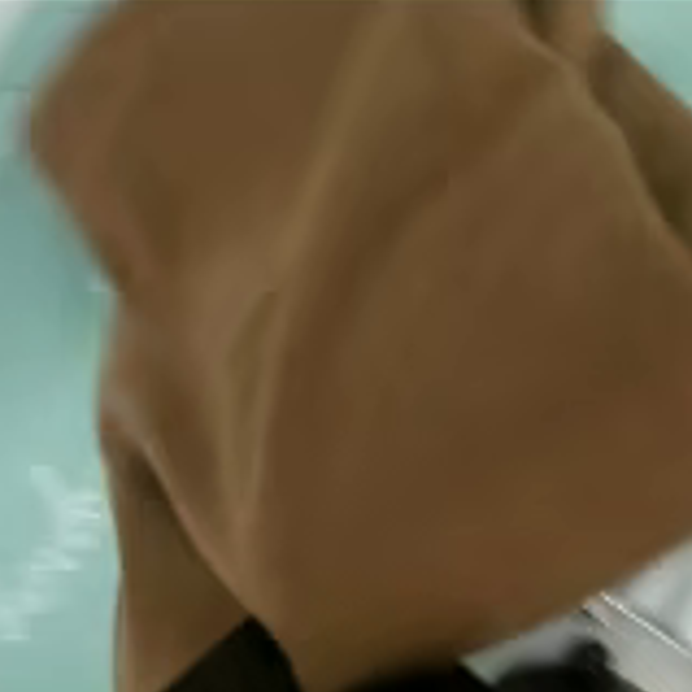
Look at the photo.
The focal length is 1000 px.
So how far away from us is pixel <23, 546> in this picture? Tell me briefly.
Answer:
Roughly 48.0 cm.
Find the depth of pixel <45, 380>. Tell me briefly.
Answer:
I'd say 45.3 cm.
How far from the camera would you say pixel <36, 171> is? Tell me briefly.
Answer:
That's 41.9 cm.
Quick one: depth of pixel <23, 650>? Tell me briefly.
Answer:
I'd say 49.7 cm.
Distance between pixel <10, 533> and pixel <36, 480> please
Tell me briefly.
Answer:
Around 3.4 cm, point to point.
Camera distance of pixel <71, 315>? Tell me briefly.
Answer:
About 44.0 cm.
